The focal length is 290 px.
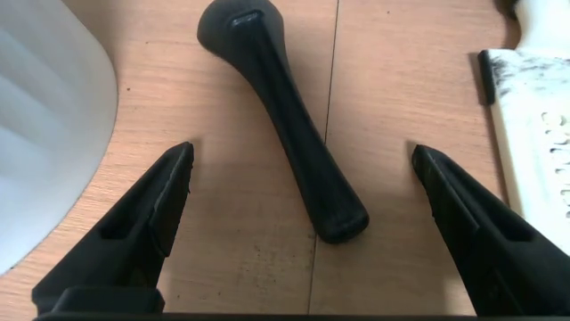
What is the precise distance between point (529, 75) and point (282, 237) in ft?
0.445

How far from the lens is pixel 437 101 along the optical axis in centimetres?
14.6

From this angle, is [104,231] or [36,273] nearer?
[104,231]

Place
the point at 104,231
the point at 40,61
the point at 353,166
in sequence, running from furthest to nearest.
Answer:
the point at 353,166 > the point at 40,61 > the point at 104,231

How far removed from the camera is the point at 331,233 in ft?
0.376

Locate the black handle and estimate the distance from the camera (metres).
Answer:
(266,80), 0.135 metres

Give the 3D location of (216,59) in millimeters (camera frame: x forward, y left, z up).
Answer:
(158, 36, 56)

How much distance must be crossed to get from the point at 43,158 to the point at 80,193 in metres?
0.025

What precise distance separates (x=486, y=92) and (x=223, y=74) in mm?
132

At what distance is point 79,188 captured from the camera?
12.5 centimetres

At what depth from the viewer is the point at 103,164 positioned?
0.136 meters

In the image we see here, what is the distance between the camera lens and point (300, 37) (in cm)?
16.2

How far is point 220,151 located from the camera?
0.142 meters

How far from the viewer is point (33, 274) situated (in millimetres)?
117

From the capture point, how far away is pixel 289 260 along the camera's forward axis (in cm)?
11.8

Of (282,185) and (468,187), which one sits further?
(282,185)

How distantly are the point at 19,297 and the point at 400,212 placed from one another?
0.518 ft

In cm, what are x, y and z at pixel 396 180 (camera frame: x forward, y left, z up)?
(13.3, -5.2, -0.9)
